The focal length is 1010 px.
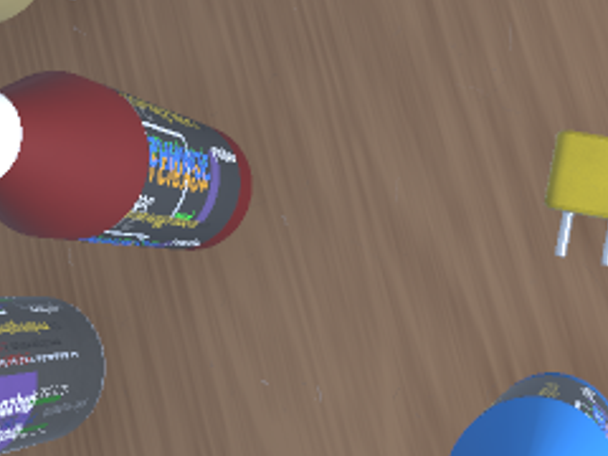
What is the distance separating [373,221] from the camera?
442 millimetres

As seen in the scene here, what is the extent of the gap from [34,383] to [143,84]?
0.146 metres

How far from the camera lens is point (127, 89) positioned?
481mm

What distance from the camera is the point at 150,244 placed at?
41.4 cm

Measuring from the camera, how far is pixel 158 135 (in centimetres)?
37.2

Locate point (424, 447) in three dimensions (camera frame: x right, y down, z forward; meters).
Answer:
(0.051, 0.093, 0.429)

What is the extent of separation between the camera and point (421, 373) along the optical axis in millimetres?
431

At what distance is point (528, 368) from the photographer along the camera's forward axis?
0.418 metres

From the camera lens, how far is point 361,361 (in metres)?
0.440

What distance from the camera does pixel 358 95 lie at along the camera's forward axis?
44.7 centimetres

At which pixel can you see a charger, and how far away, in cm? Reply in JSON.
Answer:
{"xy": [599, 183], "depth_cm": 40.0}

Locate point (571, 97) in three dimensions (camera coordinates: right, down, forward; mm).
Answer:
(113, -55, 419)
